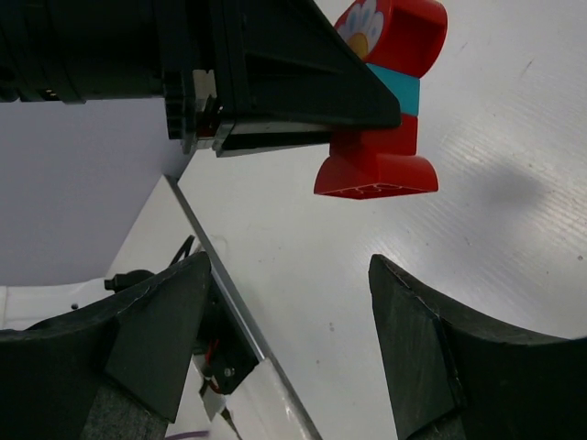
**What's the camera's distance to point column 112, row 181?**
Roughly 61.0 cm.

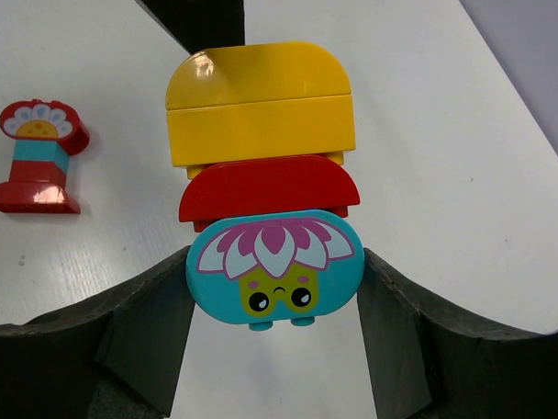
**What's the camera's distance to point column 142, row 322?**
Roughly 9.2 cm.

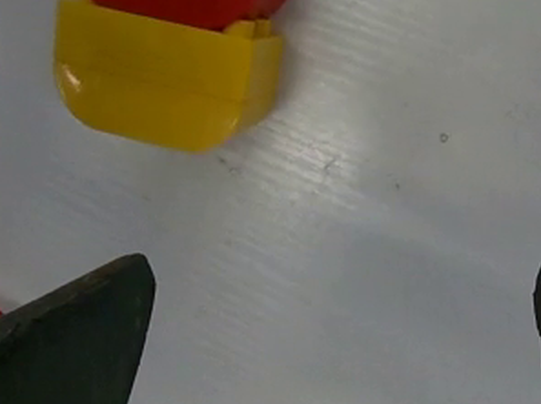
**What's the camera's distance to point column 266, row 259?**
Roughly 26.0 cm.

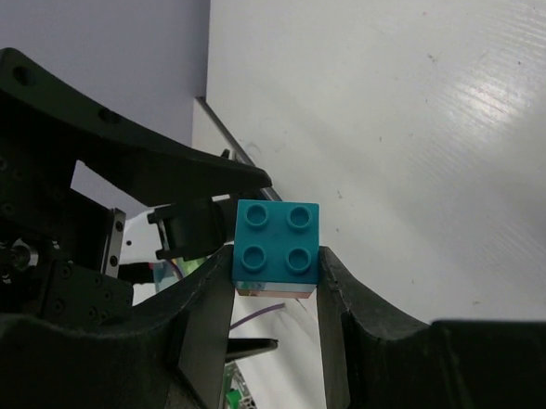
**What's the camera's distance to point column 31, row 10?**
Roughly 51.9 cm.

